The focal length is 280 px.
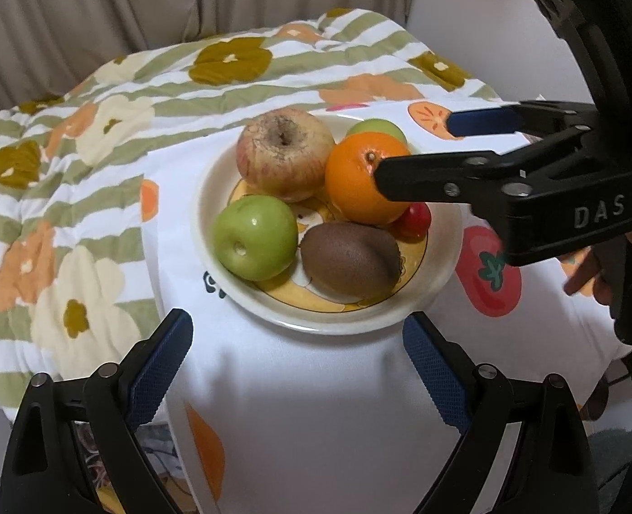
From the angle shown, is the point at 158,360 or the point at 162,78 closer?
the point at 158,360

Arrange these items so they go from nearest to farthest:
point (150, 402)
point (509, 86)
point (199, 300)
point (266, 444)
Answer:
point (150, 402), point (266, 444), point (199, 300), point (509, 86)

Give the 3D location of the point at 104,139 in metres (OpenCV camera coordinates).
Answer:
(-0.533, -0.289, 0.510)

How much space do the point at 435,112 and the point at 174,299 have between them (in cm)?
36.1

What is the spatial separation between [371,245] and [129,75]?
3.541 ft

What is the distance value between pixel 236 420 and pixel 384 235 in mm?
146

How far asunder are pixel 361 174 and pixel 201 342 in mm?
144

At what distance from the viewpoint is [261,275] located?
158 mm

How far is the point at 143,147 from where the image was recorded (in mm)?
505

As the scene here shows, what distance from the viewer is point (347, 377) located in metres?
0.16

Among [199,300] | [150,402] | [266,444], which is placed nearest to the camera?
[150,402]

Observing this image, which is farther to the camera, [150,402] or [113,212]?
[113,212]

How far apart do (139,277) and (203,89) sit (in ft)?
1.76

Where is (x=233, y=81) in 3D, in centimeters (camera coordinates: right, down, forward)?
(-22.3, -47.9, 63.3)

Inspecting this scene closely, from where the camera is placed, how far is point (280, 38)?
64.8cm

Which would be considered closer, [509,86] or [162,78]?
[162,78]

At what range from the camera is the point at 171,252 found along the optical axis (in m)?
0.19

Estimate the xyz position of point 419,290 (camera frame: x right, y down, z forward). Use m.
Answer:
(0.065, 0.022, 0.166)

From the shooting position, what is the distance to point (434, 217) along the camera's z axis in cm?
20.5

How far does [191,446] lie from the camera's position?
12.1cm

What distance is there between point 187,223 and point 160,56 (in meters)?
0.91

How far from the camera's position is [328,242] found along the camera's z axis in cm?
15.9

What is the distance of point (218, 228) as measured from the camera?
0.512 ft
